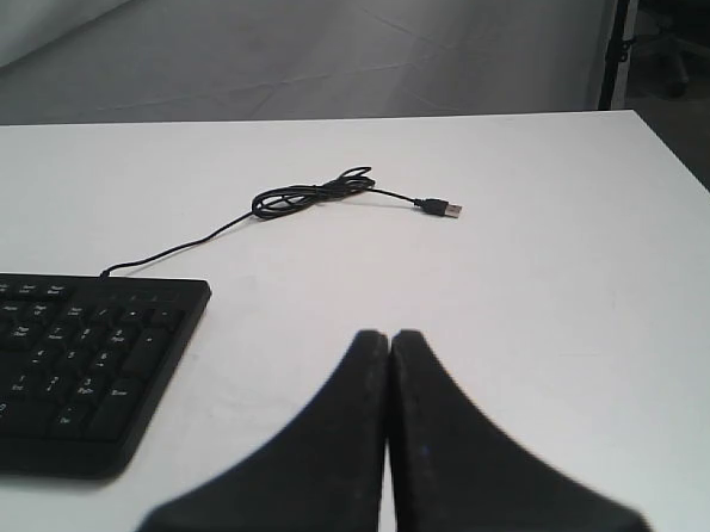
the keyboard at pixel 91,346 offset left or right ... 169 mm to the left.
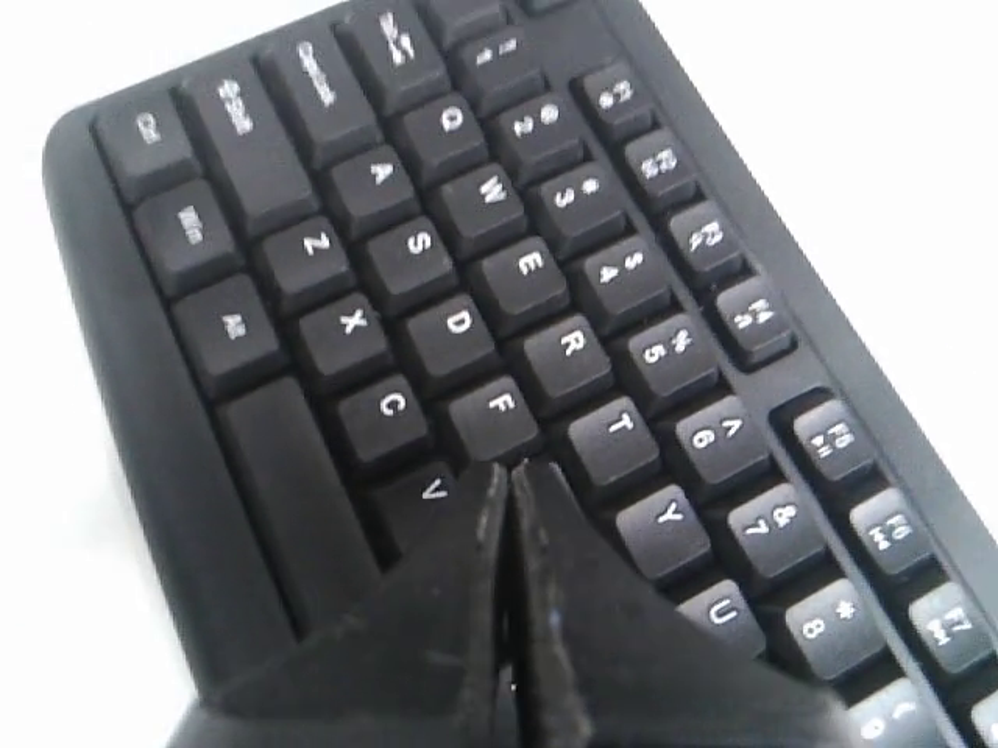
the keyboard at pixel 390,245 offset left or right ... 23 mm to the left.
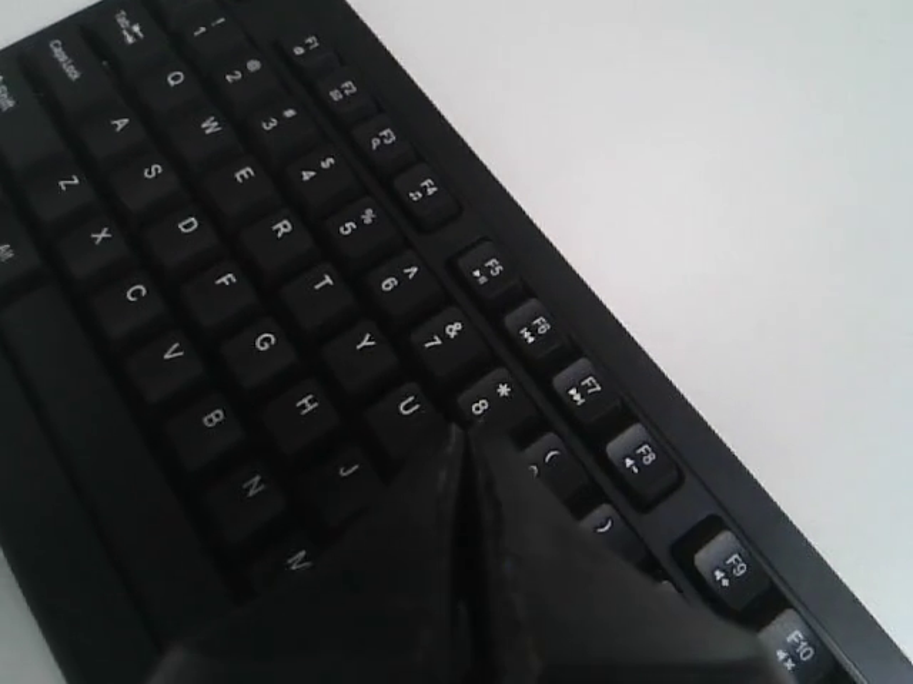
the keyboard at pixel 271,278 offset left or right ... 46 mm to the left.
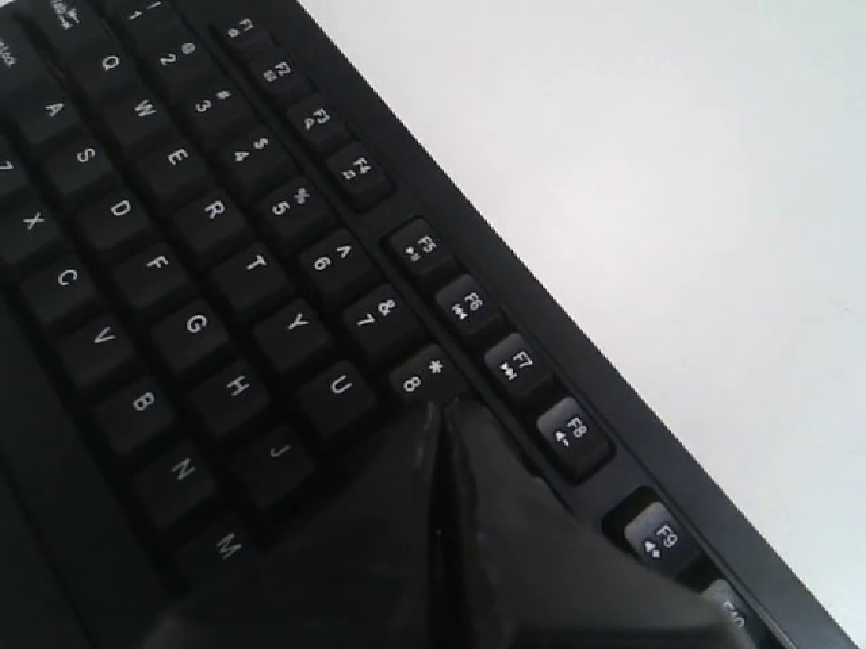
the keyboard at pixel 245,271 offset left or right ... 47 mm to the left.
